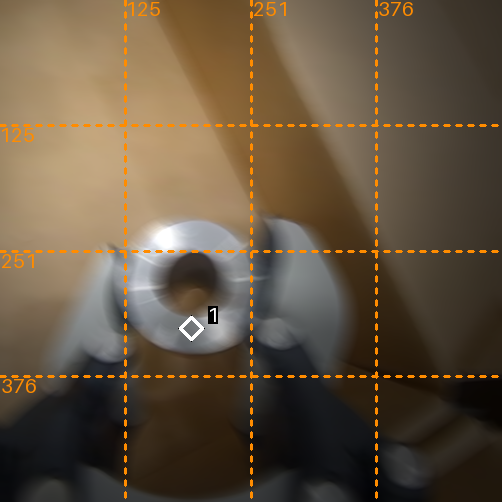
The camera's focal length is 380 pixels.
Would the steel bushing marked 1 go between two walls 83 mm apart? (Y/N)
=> Y
